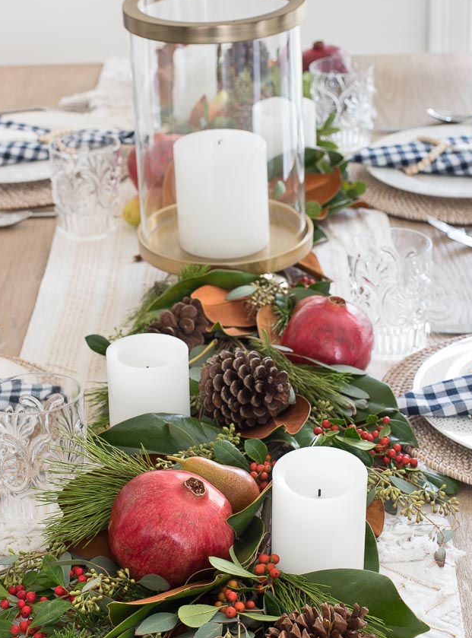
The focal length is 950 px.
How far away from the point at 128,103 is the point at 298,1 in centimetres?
78

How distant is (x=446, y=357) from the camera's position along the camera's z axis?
0.97m

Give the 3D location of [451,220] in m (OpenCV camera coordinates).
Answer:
(0.29, -0.13, 1.31)

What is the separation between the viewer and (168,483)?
25.6 inches

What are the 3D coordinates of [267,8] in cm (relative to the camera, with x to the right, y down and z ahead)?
(4, -35, 110)

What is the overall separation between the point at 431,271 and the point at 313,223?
26cm

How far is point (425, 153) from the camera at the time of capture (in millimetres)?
1414

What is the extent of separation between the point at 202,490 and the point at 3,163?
3.25 feet

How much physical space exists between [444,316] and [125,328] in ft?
1.20

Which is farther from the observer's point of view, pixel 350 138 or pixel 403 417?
pixel 350 138

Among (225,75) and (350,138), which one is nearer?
(225,75)

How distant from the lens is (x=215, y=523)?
0.64m

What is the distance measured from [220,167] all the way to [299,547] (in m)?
0.51

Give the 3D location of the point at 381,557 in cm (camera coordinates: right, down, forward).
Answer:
(11, 18, 74)

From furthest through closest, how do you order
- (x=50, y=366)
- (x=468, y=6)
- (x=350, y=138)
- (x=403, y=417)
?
(x=468, y=6) > (x=350, y=138) > (x=50, y=366) > (x=403, y=417)

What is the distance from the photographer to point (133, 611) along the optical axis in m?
0.61

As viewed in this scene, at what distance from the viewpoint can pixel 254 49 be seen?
1043mm

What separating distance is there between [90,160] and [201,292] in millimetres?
434

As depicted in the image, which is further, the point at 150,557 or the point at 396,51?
the point at 396,51

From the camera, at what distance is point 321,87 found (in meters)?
1.53

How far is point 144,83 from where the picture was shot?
3.66 feet

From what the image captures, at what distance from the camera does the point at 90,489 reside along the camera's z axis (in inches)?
27.6

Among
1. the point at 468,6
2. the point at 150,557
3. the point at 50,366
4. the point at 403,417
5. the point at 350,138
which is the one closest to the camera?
the point at 150,557
